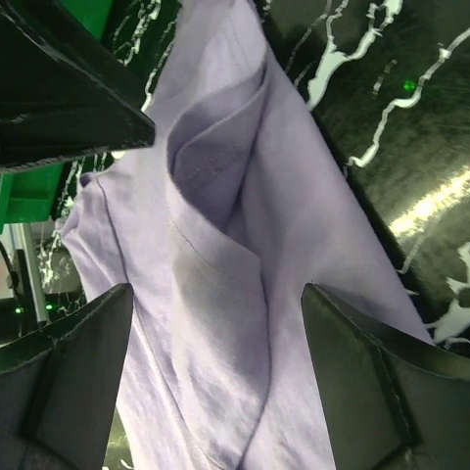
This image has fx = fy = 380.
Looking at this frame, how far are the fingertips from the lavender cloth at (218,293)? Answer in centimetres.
0.2
